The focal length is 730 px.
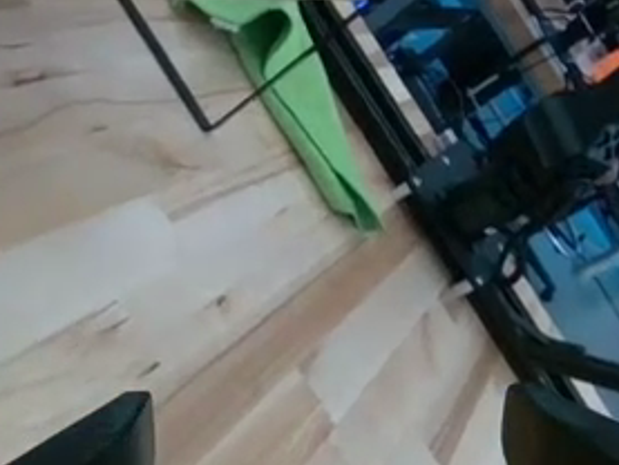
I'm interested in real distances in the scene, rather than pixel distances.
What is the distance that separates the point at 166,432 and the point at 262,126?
289 mm

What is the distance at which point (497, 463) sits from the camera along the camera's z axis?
58.8 cm

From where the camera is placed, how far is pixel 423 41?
3.175 m

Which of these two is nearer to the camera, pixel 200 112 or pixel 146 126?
pixel 146 126

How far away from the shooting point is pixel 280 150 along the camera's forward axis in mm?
564

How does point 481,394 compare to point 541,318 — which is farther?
point 541,318

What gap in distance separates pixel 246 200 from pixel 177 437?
19.6 cm

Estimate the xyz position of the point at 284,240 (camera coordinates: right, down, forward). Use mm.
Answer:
(-18, 6, 504)

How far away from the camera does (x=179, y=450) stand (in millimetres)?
335

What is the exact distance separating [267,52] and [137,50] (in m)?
0.136

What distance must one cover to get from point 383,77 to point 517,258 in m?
0.239

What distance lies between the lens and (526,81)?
1945mm

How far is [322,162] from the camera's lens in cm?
57.9

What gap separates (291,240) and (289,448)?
0.161m

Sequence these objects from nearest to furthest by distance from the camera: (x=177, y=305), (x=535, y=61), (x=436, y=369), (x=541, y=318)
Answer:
(x=177, y=305)
(x=436, y=369)
(x=541, y=318)
(x=535, y=61)

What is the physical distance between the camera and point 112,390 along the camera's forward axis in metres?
0.322

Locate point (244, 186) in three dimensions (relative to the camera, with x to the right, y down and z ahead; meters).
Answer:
(-0.045, -0.031, 0.499)

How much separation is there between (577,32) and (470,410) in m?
1.811

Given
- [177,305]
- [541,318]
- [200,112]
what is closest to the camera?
[177,305]

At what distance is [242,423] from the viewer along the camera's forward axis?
379mm

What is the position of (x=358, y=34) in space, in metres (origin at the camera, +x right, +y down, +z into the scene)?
(0.051, -0.213, 0.811)

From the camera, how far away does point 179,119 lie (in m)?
0.477

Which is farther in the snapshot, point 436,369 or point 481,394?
point 481,394
